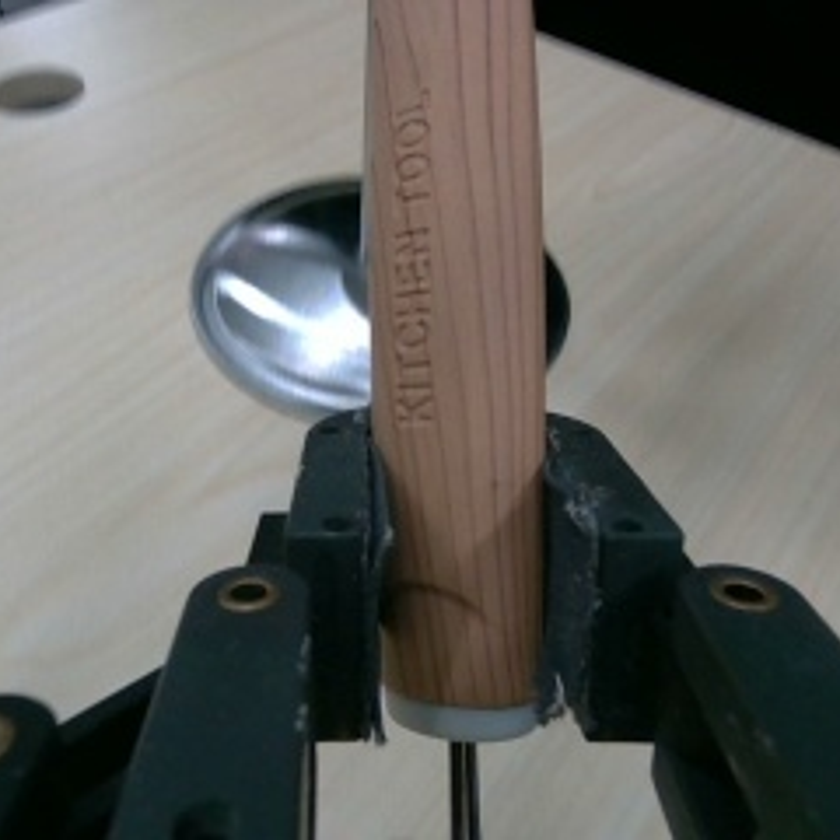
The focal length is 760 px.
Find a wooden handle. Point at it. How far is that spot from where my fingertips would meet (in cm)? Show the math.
Where the fingertips would meet: pixel (453, 470), depth ≈ 11.4 cm
Wooden handle: pixel (453, 190), depth ≈ 8.6 cm
Ahead = object depth − fingertip depth = 8.6 − 11.4 = -2.8 cm
Right of the fingertips ≈ -0.2 cm
Down from the fingertips ≈ -3.3 cm
Straight-line distance = √(ahead² + right² + down²) = √((-2.8)² + (-0.2)² + (-3.3)²) = 4.3 cm
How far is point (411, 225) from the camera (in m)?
0.087
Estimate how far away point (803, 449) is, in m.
0.265
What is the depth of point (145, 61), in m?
0.414
